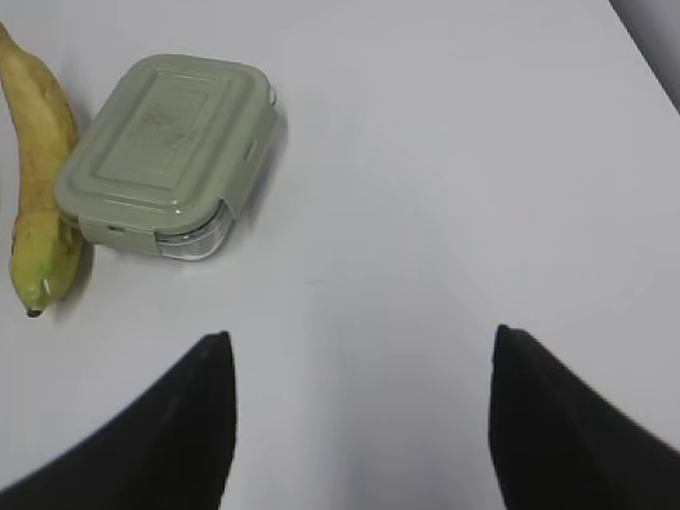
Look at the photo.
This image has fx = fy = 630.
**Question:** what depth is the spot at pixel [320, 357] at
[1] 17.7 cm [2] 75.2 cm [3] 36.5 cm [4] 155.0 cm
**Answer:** [3] 36.5 cm

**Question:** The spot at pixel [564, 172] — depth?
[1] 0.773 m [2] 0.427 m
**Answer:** [2] 0.427 m

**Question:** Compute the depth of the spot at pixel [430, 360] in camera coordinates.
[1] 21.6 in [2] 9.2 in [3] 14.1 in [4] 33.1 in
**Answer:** [3] 14.1 in

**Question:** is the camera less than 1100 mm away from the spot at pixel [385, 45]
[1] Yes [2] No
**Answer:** [1] Yes

